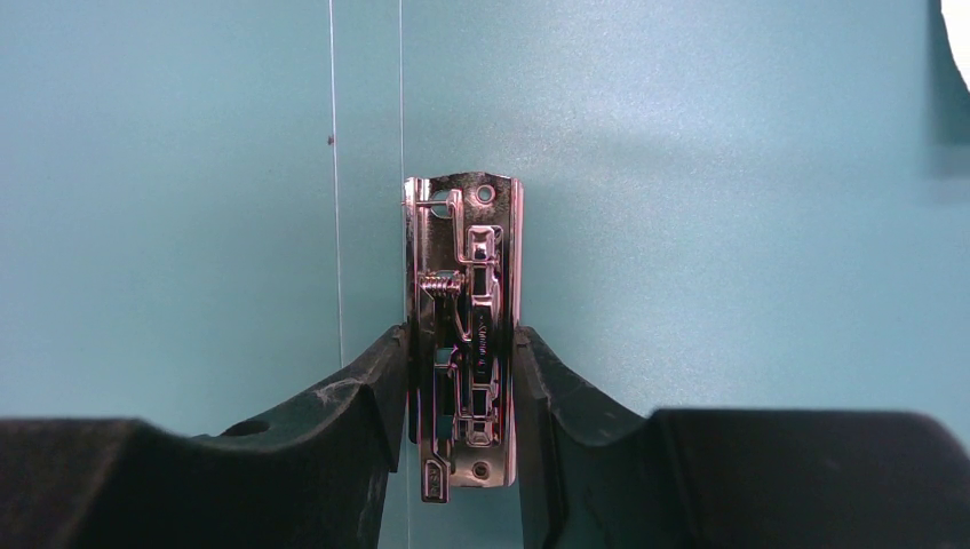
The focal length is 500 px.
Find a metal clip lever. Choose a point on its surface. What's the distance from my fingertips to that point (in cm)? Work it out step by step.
Where the fingertips would meet: at (459, 338), depth ~ 14.9 cm
Metal clip lever: at (462, 208), depth ~ 13.3 cm
Forward = object depth - fingertip depth = 13.3 - 14.9 = -1.6 cm
Right of the fingertips ~ 0.2 cm
Down from the fingertips ~ -3.7 cm
Straight-line distance = sqrt(forward**2 + right**2 + down**2) = sqrt((-1.6)**2 + 0.2**2 + (-3.7)**2) = 4.0 cm
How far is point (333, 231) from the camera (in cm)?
14.9
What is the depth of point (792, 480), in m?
0.031
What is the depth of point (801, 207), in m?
0.140
